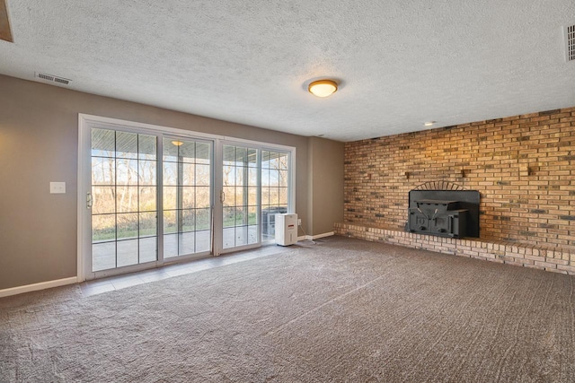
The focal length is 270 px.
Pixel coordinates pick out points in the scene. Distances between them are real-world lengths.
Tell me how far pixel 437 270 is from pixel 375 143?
134 inches

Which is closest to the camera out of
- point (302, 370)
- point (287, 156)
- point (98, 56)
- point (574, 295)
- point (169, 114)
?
point (302, 370)

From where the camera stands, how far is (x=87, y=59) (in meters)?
2.56

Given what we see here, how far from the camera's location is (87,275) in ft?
11.4

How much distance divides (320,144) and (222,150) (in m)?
2.59

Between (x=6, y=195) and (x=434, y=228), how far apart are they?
6259 millimetres

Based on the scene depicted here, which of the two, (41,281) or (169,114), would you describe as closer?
(41,281)

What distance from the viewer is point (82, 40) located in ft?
7.36

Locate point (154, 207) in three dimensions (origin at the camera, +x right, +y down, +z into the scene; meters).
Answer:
(-2.02, 0.25, 4.05)

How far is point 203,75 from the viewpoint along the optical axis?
2.91 m

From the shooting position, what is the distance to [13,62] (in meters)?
2.63

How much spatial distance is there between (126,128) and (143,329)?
2.78 meters

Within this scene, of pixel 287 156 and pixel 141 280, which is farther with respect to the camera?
pixel 287 156

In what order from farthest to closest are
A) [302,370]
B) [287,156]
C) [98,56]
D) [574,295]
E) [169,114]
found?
[287,156], [169,114], [574,295], [98,56], [302,370]

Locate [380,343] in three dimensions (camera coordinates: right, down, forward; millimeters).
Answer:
(730, 1192, 2086)

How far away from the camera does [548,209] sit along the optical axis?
13.8ft

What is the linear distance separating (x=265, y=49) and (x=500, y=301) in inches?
138

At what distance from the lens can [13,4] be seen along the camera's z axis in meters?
1.80

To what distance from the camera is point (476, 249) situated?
459 centimetres

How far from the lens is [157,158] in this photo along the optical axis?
4.08m

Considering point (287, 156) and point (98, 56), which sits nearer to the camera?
point (98, 56)

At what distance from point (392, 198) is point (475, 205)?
161 cm

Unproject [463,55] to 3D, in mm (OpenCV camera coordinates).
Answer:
(1609, -1251, 2434)
